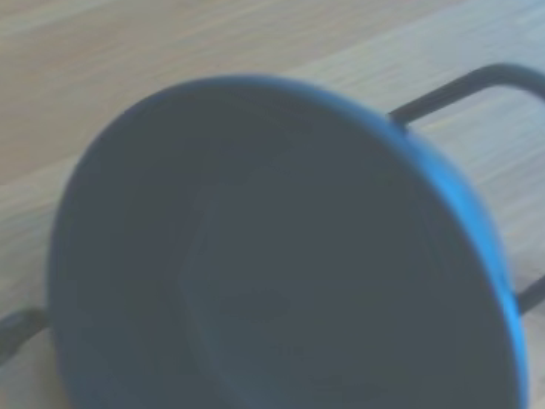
[request] 10 cm: is the bowl near column 293, row 356 farther than that from the camera? (Y/N)
[reply] Y.
[request] Let me check the distance from the point at column 222, row 362 to the bowl near column 293, row 356. Report lengths in cm.
[reply] 2.1 cm.
[request] Between the point at column 381, row 20 and the point at column 388, row 60, how far is it in cm?
[reply] 1.7 cm.
[request] Which is nearer in depth, the point at column 301, row 406 or the point at column 265, row 71?
[reply] The point at column 301, row 406.
